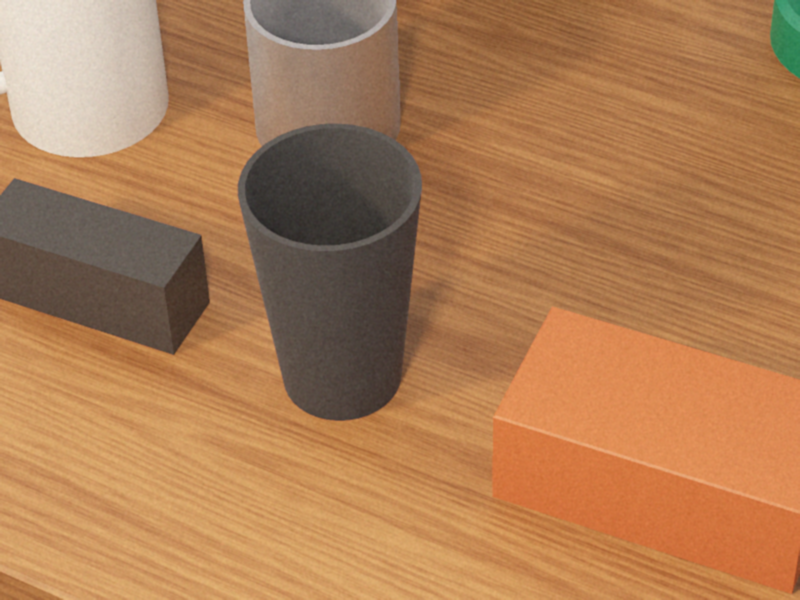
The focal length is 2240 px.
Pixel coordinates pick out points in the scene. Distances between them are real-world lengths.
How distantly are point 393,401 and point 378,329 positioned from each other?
58mm

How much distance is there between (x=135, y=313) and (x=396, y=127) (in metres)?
0.174

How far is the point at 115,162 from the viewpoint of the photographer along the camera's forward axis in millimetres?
1073

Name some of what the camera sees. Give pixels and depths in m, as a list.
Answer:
- cup (334, 287): 0.885 m

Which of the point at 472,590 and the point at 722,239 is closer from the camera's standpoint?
the point at 472,590

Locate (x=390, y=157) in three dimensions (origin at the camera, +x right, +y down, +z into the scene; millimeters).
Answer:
(-4, -58, 912)

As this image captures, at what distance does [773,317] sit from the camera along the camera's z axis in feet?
3.255

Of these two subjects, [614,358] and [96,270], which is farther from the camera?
[96,270]

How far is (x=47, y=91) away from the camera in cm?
104.8

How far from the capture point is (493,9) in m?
1.145

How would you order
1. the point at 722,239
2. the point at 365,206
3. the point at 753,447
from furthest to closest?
the point at 722,239 → the point at 365,206 → the point at 753,447

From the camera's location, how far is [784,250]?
40.18 inches

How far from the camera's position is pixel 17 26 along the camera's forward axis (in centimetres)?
102.5

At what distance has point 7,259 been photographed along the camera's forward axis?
0.988m

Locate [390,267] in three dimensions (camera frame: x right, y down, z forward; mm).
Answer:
(-4, -13, 890)

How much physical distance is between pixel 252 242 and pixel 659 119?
0.274 metres

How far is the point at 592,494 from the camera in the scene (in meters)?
0.897

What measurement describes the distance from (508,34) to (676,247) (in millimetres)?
169
